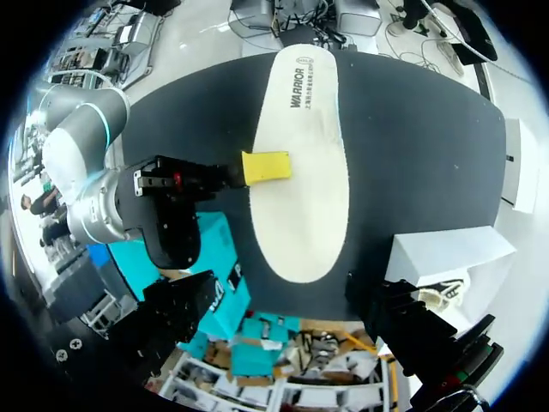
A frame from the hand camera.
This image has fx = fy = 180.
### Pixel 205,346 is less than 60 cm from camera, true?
No.

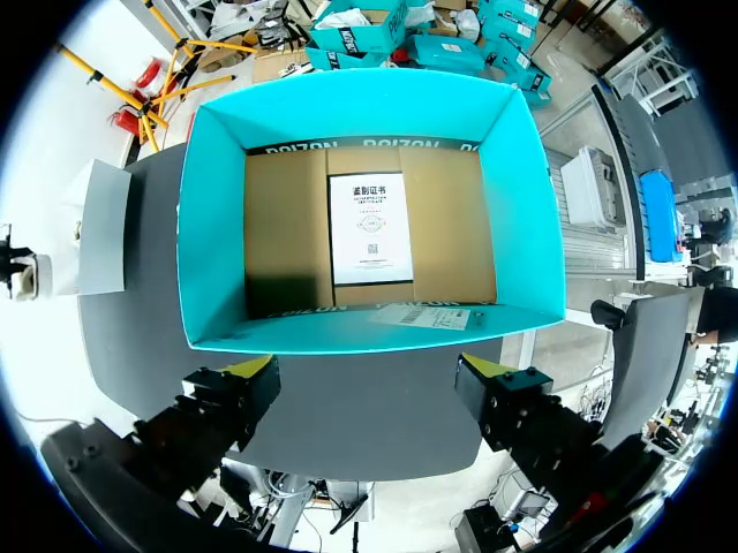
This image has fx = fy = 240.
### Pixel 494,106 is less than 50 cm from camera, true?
Yes.

